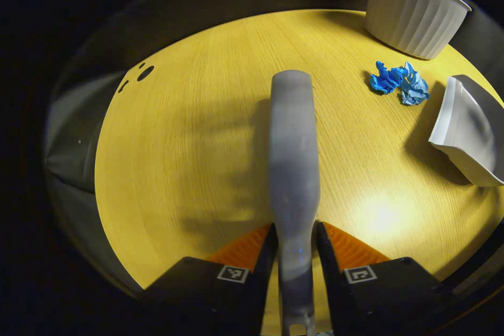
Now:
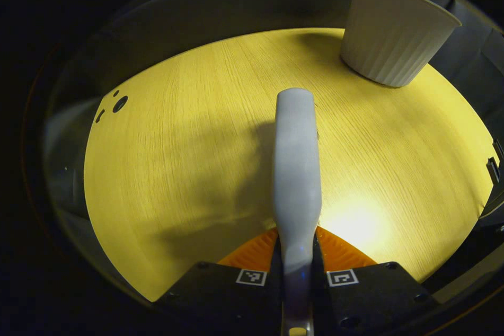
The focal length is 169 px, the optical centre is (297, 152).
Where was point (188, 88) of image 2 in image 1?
[223, 54]
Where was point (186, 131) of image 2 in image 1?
[224, 90]
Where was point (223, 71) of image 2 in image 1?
[259, 39]
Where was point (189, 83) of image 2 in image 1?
[224, 50]
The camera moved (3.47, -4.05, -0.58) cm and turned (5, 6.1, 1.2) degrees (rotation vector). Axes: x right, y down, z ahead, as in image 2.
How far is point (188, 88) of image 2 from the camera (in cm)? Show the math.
Same point in image 1: (223, 54)
Lens distortion: too large to triangulate
Depth by eye ≈ 22.8 cm
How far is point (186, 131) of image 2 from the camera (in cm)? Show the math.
Same point in image 1: (224, 90)
Lens distortion: too large to triangulate
Depth by eye ≈ 19.7 cm
